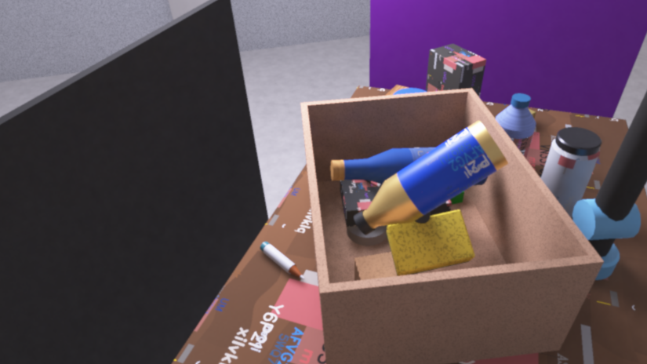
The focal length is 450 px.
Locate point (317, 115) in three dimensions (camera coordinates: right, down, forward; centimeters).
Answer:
(-1.0, -11.4, 77.3)

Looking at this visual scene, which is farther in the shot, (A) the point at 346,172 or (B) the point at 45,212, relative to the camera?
(B) the point at 45,212

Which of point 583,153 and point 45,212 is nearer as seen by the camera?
point 583,153

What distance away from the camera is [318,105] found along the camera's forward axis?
76.1 centimetres

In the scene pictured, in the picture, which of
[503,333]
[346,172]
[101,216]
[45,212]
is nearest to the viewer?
[503,333]

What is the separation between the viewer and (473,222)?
755 millimetres

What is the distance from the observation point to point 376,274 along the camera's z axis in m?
0.607

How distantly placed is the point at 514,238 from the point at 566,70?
2.178 feet

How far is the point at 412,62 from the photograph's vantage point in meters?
1.232

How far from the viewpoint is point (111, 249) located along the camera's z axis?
0.942m

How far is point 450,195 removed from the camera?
531 mm

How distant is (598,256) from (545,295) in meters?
0.069

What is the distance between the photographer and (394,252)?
0.579m

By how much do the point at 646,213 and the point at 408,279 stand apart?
0.551m

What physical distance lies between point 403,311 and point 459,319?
0.237ft

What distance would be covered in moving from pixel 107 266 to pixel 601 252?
0.903m

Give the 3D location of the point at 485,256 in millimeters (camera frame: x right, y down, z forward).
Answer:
(254, 117, 695)

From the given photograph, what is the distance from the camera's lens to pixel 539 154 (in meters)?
0.899

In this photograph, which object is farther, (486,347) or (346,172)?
(346,172)

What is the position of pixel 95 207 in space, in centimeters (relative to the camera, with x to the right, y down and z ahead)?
(-44.2, 4.9, 88.0)

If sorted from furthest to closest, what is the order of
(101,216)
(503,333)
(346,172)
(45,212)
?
1. (101,216)
2. (45,212)
3. (346,172)
4. (503,333)

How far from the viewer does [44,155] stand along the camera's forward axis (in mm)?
757

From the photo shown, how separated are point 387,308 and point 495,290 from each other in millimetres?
118
